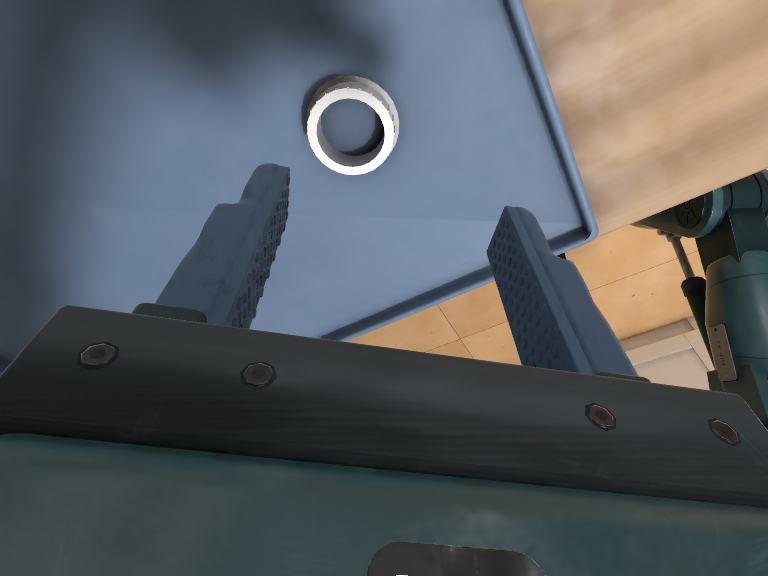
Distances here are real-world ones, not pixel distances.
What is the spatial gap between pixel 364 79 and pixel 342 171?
5.3 centimetres

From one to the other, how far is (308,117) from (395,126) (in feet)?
0.171

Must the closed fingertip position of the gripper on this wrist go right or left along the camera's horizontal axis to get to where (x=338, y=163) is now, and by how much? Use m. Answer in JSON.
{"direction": "left", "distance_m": 0.031}

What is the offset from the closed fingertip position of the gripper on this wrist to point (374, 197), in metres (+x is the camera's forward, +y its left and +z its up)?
(0.145, 0.010, 0.035)

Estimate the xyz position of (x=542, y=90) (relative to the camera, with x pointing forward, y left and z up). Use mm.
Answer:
(239, -87, 108)

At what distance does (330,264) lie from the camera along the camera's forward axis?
1.088ft

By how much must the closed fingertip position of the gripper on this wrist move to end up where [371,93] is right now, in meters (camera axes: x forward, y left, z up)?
(0.088, 0.010, 0.080)

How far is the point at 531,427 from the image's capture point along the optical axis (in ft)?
0.202

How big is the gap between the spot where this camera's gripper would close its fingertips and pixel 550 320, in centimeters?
6.7

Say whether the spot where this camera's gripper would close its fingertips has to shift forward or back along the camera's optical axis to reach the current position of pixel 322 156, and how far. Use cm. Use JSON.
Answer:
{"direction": "forward", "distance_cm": 11.1}

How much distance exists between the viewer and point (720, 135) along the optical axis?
10.64 inches

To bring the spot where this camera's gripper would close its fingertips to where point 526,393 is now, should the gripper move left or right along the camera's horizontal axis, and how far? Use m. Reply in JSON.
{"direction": "right", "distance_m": 0.018}

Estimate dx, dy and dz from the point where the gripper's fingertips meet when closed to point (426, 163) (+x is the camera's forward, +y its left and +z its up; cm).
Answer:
(12.9, -2.4, 5.3)

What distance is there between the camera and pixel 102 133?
274 millimetres

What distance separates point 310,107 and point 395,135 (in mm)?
53

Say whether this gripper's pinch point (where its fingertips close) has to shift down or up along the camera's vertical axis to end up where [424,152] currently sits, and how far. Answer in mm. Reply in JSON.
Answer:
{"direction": "up", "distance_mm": 59}

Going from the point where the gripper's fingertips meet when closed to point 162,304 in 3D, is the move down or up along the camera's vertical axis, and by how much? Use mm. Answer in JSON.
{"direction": "down", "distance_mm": 29}

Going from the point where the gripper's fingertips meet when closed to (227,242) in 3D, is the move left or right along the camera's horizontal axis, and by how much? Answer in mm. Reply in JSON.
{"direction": "left", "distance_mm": 40}

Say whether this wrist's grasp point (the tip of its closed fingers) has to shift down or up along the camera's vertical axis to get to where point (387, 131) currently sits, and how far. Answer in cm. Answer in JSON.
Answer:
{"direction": "up", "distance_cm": 6.4}

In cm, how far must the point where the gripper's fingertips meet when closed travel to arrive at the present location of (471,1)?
14.8
